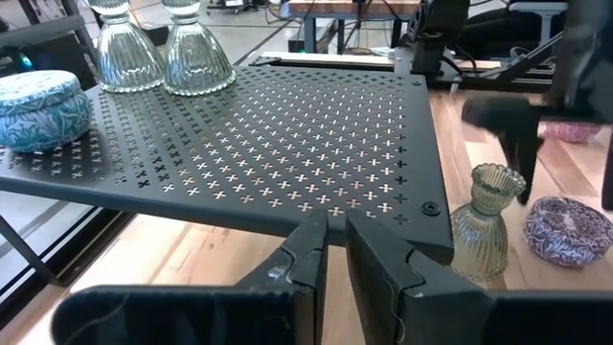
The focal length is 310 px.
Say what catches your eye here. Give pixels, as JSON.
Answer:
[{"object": "ribbed glass holder", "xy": [482, 222]}]

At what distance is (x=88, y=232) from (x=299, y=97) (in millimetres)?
258

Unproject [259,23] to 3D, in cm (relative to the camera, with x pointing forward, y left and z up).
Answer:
(400.8, 64.4, 198.4)

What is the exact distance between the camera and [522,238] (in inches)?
12.30

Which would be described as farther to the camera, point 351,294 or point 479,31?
point 479,31

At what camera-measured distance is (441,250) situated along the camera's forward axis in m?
0.138

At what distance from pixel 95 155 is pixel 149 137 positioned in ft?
0.117

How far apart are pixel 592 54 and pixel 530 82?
42.0 cm

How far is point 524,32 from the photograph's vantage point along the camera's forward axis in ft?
5.390

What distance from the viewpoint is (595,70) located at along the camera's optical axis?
0.236 m

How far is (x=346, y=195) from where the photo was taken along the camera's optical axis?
0.165 metres

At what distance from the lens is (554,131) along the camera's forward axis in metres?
0.458

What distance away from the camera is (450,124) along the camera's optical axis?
505mm

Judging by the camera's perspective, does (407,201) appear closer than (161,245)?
Yes

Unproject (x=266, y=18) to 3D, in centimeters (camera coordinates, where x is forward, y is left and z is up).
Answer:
(421.3, 57.3, 215.1)

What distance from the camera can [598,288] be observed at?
0.872 ft

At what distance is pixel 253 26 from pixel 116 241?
4133 mm

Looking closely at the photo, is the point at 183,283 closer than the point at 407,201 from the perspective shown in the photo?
No
